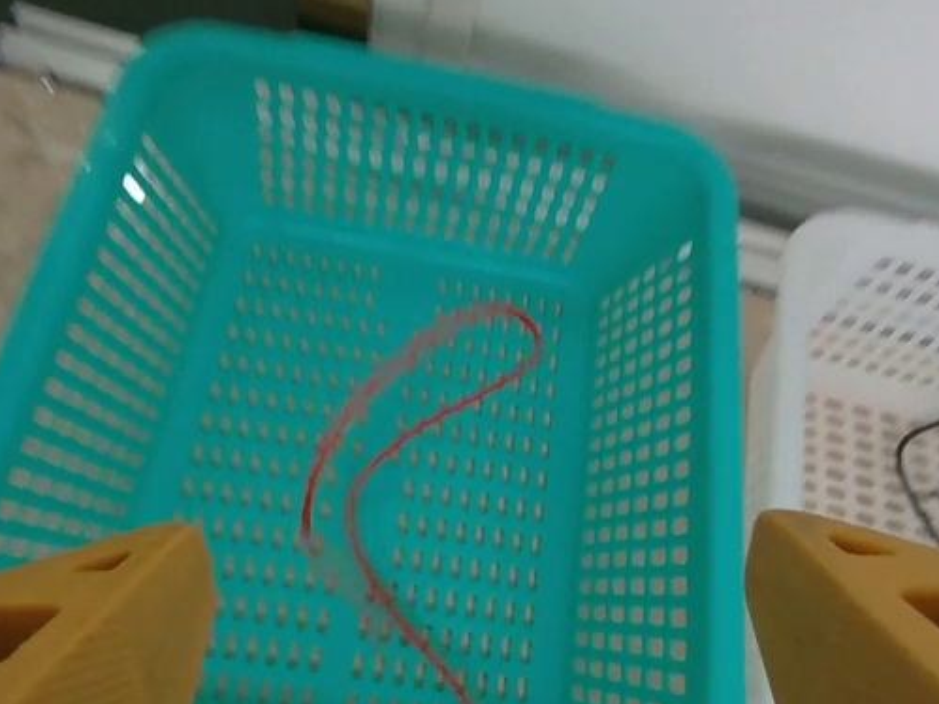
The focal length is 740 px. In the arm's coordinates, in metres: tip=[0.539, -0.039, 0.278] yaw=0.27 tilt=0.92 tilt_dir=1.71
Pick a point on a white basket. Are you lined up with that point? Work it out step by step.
White basket: pixel (911, 324)
Going straight down, the gripper lands at: (371, 612)
Offset right in the image: about 0.252 m
Offset up in the image: about 0.130 m
Image right, in the arm's axes = (cos(yaw), sin(yaw)) = (cos(0.27), sin(0.27)) = (0.964, 0.267)
Image up, in the arm's axes = (-sin(yaw), cos(yaw)) = (-0.267, 0.964)
Move = offset right * image right + offset up * image up = 0.252 * (0.964, 0.267) + 0.130 * (-0.267, 0.964) = (0.208, 0.193) m
Target = tip + move = (0.539, -0.039) + (0.208, 0.193) = (0.747, 0.154) m
Distance to move = sqrt(0.208^2 + 0.193^2) = 0.284 m
Lined up (within 0.02 m)? 0.284 >= 0.02, so no
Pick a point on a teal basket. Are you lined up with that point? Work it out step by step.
Teal basket: pixel (283, 206)
Going straight down, the gripper lands at: (371, 612)
Offset right in the image: about -0.058 m
Offset up in the image: about 0.190 m
Image right, in the arm's axes = (cos(yaw), sin(yaw)) = (cos(0.27), sin(0.27)) = (0.964, 0.267)
Image up, in the arm's axes = (-sin(yaw), cos(yaw)) = (-0.267, 0.964)
Move = offset right * image right + offset up * image up = -0.058 * (0.964, 0.267) + 0.190 * (-0.267, 0.964) = (-0.107, 0.168) m
Target = tip + move = (0.539, -0.039) + (-0.107, 0.168) = (0.432, 0.129) m
Distance to move = sqrt((-0.107)^2 + 0.168^2) = 0.199 m
Lined up (within 0.02 m)? 0.199 >= 0.02, so no
